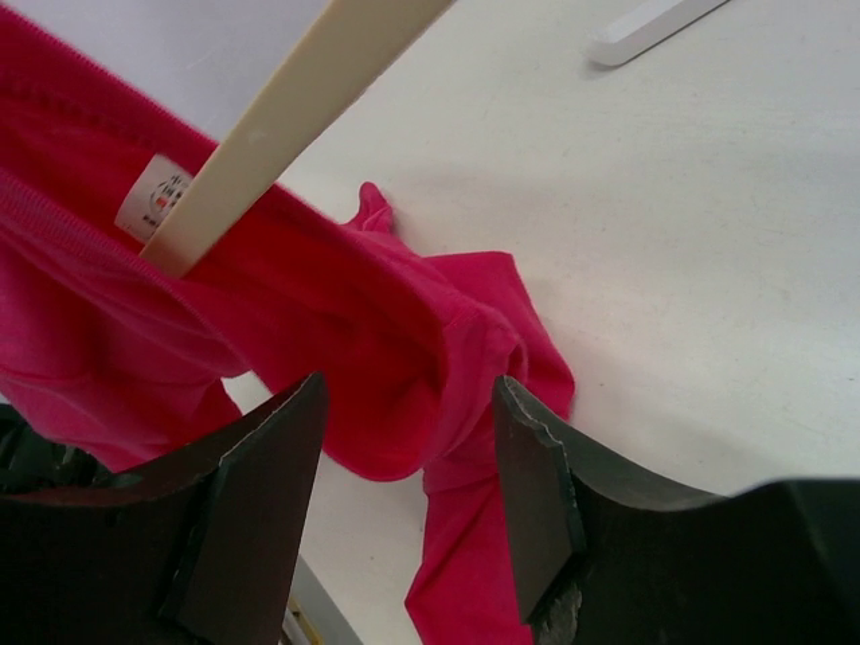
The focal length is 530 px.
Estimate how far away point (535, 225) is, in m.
0.38
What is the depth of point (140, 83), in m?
0.65
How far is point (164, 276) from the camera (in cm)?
16.3
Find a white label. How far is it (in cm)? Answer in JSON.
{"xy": [163, 182], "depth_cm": 15.7}
